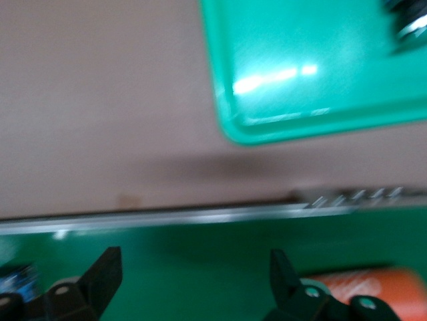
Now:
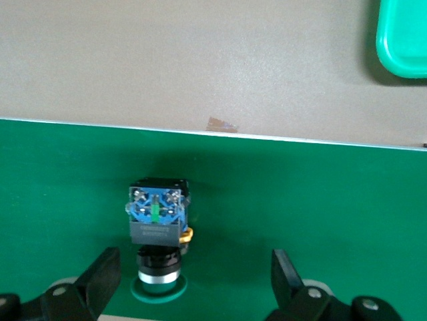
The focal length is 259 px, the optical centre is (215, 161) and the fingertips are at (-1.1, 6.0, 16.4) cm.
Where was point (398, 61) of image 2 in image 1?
[241, 131]
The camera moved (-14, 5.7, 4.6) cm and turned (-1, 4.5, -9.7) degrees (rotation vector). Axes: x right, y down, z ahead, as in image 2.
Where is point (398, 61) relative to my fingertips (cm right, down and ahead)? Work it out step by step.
Same point in image 1: (241, 131)
Lens distortion: small
Corrected for the turn = (241, 131) rotated by (1, -4.5, 9.7) degrees = (226, 130)
Shift in x = 226 − 398 = -172 px
Pixels from centre = 226 − 215 = 11 px
Depth = (focal length × move right − pixels from centre × move ahead) / shift = (259 × (-14) − 11 × 4.6) / (-172) = (-3626 − 50.6) / (-172) = -3676.6 / (-172) = 21.4 cm
Right of the camera ≈ 15.4 cm
Down from the camera ≈ -8.4 cm
From the fingertips = (right, down, depth) − fingertips = (15.4, -8.4, 21.4) − (-1.1, 6.0, 16.4) = (16.5, -14.4, 5.0) cm
Between the fingers? no
